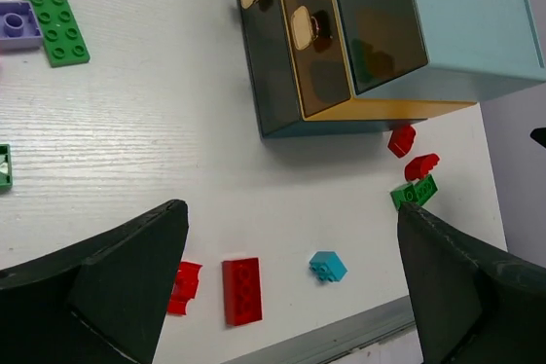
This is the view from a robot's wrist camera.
Which side of centre, left or right, is the only one the purple lego at (20, 31) is absent from? -> right
If this image were split down the middle into two tiles, which tile would lack the purple lego at (20, 31), left or right? -> right
If the photo were flipped upside down, which of the light blue brick at (327, 267) or the purple lego at (20, 31) would end up nearer the top edge? -> the light blue brick
Starting at the camera, which would the arm touch after the longer straight move, the purple lego at (20, 31) or the light blue brick at (327, 267)? -> the light blue brick
